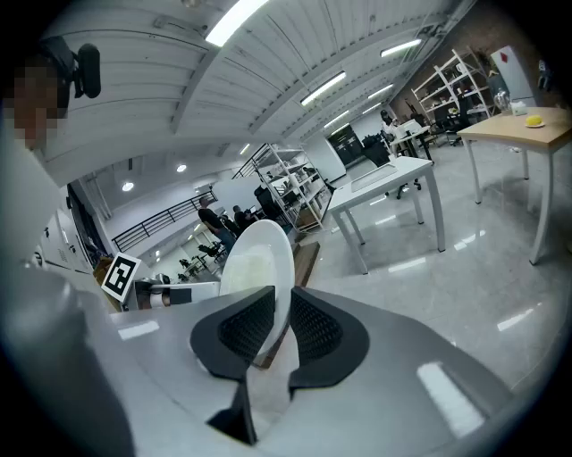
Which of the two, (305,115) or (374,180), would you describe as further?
(305,115)

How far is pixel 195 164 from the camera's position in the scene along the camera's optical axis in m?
5.834

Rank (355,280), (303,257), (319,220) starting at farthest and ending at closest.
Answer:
(319,220) > (303,257) > (355,280)

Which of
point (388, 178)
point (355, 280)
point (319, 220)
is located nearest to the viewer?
point (388, 178)

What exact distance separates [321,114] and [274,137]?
2.095 metres

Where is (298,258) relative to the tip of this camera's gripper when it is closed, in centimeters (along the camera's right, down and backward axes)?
(17.8, 44.9, -180.4)

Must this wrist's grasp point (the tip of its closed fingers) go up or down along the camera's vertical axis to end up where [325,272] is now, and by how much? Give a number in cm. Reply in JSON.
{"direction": "down", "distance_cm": 49.8}

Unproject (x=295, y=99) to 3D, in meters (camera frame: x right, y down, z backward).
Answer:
(0.194, -2.933, -2.496)

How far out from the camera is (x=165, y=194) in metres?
5.035

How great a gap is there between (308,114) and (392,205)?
3746 millimetres

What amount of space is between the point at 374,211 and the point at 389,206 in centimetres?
24.4

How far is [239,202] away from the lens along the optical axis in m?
7.505

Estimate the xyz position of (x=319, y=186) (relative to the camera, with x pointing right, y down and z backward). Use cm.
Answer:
(85.8, -98.0, -344.8)

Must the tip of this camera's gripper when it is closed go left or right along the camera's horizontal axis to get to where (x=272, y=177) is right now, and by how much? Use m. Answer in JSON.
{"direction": "left", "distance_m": 0.308}

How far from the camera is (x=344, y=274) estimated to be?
1.240 m

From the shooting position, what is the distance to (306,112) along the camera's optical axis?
338.7cm

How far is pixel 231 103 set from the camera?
5.427 ft

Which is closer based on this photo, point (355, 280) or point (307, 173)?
point (355, 280)

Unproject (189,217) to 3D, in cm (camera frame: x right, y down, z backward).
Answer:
(-502.7, -33.5, -601.4)

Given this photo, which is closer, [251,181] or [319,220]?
[319,220]

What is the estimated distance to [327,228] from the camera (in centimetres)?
237.2

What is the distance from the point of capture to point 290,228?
2.886 metres

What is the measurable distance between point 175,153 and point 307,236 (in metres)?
6.729

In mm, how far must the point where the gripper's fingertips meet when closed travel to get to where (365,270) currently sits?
1242

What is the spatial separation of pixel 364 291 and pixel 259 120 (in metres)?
3.431

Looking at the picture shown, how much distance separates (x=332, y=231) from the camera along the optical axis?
217.2 cm

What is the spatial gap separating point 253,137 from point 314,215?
2361mm
